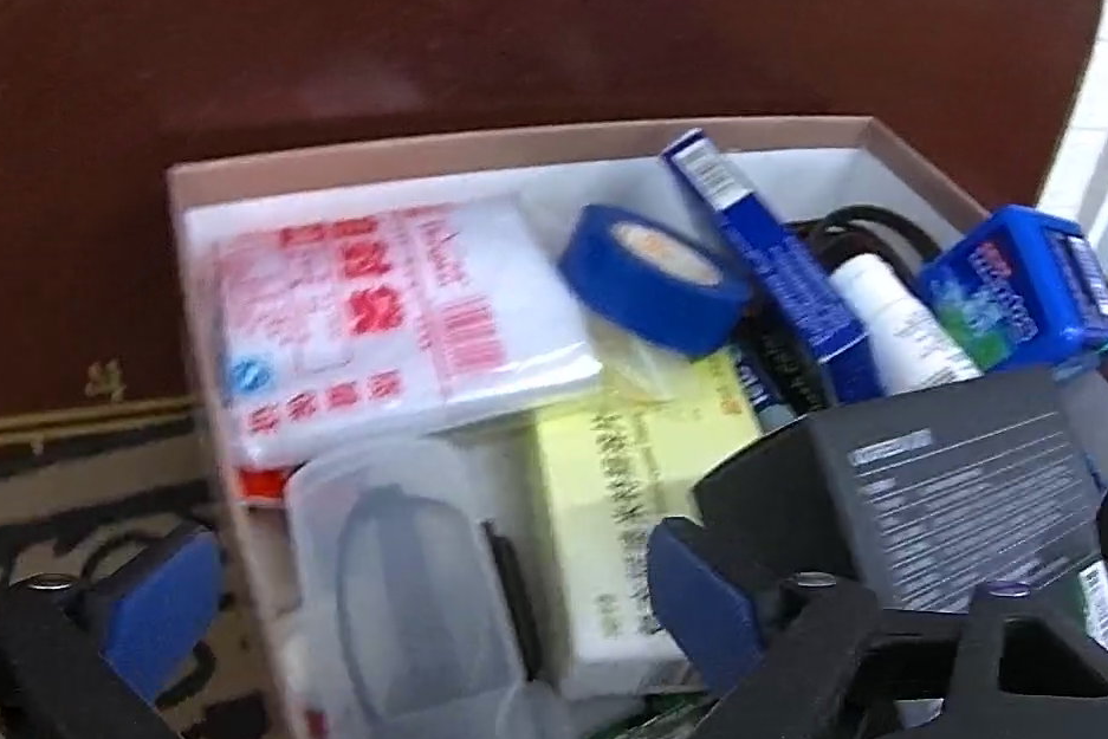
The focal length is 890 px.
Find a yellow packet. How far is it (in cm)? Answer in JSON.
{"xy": [621, 505], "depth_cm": 20.7}
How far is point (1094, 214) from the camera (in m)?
0.594
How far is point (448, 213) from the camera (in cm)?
26.5
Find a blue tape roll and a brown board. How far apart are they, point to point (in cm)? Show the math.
Blue tape roll: pixel (650, 280), depth ≈ 23.5 cm
Brown board: pixel (47, 91), depth ≈ 24.8 cm
Offset in the image plane ≈ 18.8 cm
Depth offset = 24.8 - 23.5 = 1.3 cm
Total distance = √(offset in the image plane² + depth offset²) = √(18.8² + 1.3²) = 18.8 cm
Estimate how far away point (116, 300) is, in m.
0.300
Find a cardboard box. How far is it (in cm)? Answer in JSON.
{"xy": [520, 144], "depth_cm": 30.2}
